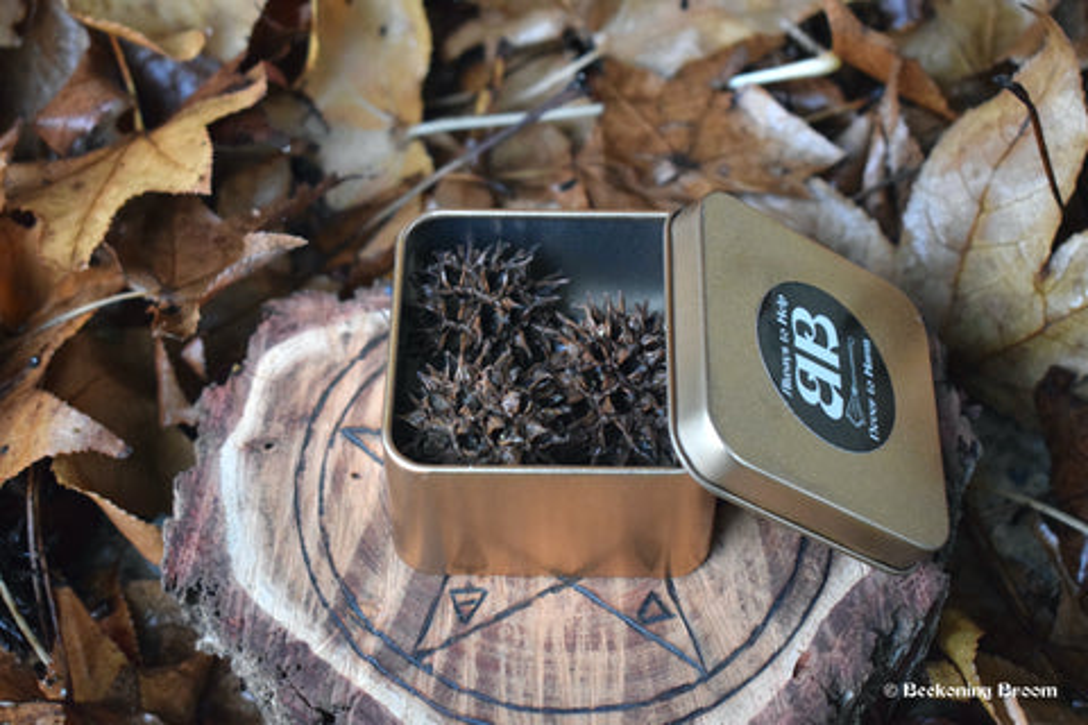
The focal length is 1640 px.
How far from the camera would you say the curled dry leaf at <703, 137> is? 40.4 cm
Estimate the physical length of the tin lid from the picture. 7.8 cm
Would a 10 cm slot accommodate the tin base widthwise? Yes
